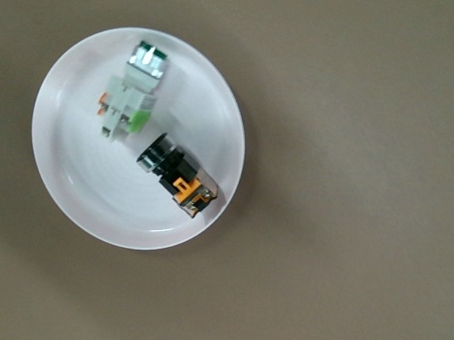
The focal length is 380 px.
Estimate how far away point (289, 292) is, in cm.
35.7
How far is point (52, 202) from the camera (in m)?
0.354
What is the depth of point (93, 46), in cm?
30.3
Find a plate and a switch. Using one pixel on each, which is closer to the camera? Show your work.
Plate: pixel (101, 195), depth ≈ 34.7 cm
Switch: pixel (178, 176), depth ≈ 30.1 cm
Comparison: 30.1 < 34.7
Answer: switch
